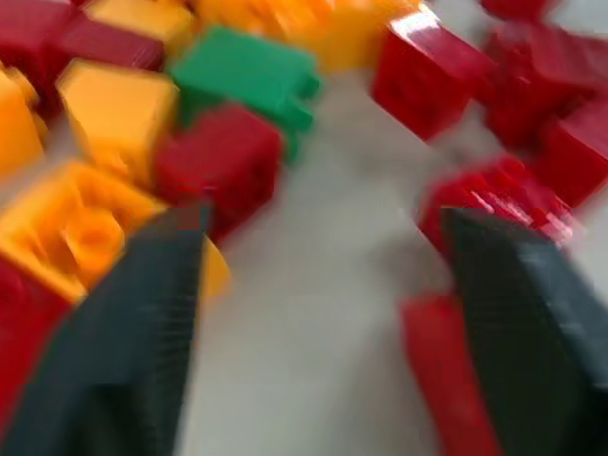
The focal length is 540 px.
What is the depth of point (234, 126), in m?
0.15
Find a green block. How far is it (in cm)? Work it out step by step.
Location: (234, 66)
Endpoints: (175, 63), (311, 111)
Size in the image = √((311 − 175)² + (111 − 63)²) = 144 px
True size ≈ 4.7 cm
Depth = focal length × true size / size in the image = 540 × 4.7 / 144 = 17.6 cm
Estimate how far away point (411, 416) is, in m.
0.13
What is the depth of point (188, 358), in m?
0.08
